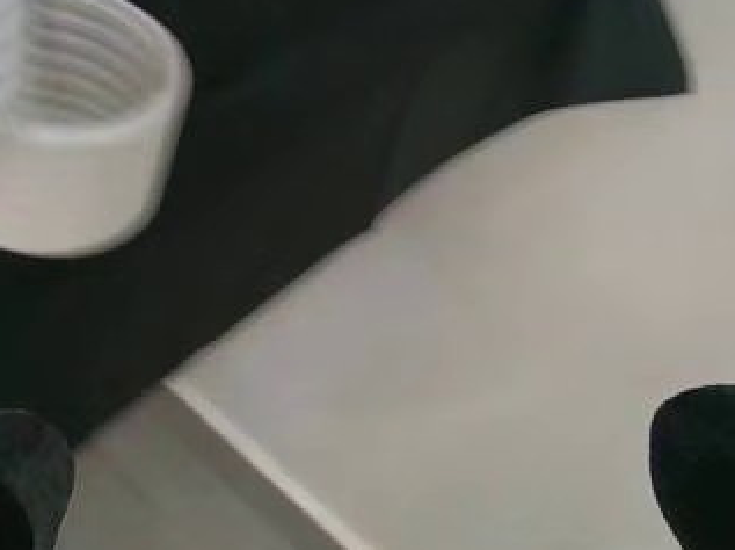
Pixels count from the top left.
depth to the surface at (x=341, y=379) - 0.81 metres
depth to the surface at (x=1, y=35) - 0.15 metres
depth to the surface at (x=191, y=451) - 0.92 metres
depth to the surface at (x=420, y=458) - 0.81 metres
